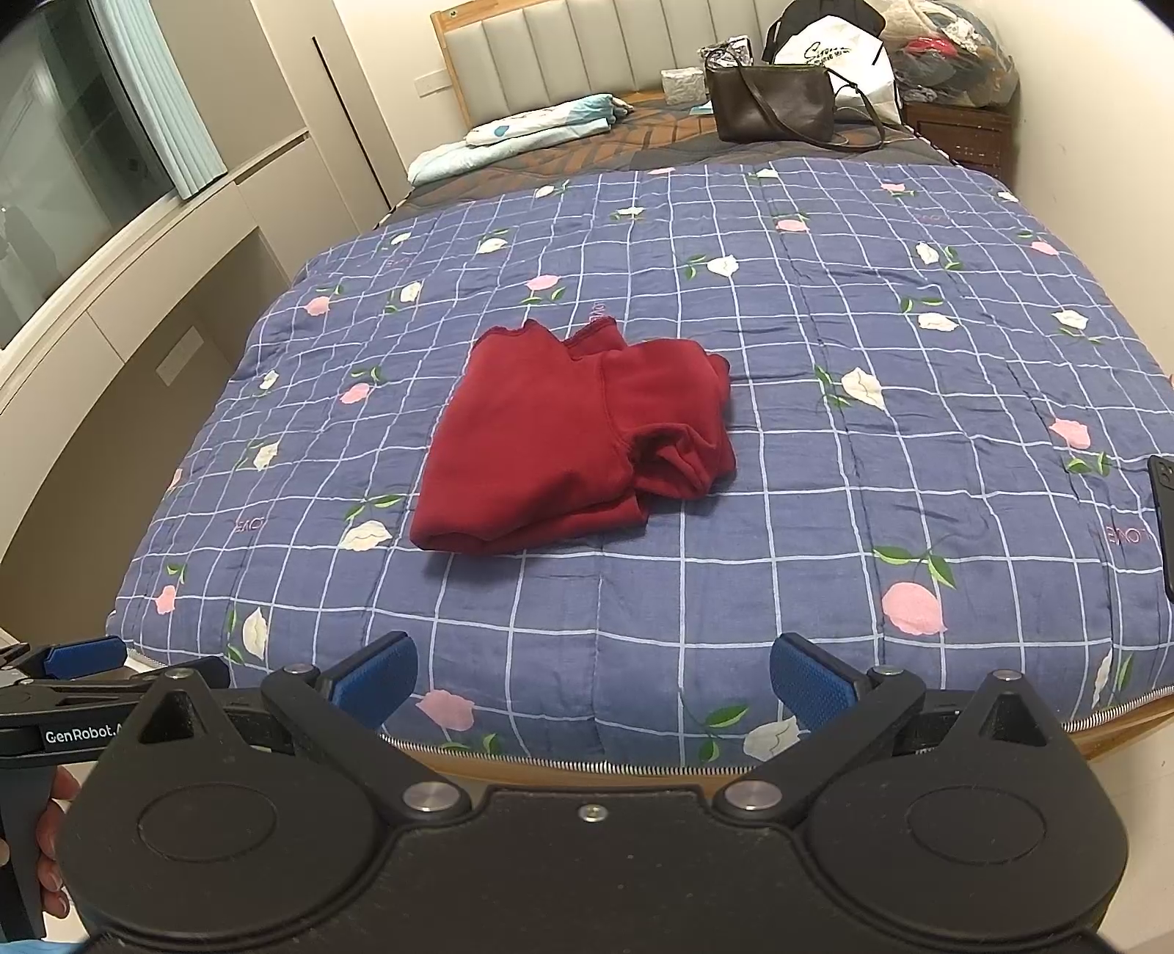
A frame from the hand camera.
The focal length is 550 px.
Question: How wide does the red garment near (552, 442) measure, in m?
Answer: ~0.255 metres.

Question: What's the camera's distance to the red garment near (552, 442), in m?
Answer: ~0.451 metres.

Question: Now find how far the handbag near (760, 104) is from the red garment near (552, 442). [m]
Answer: ~1.094 metres.

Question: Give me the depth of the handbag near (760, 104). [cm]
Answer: ~96.7 centimetres.

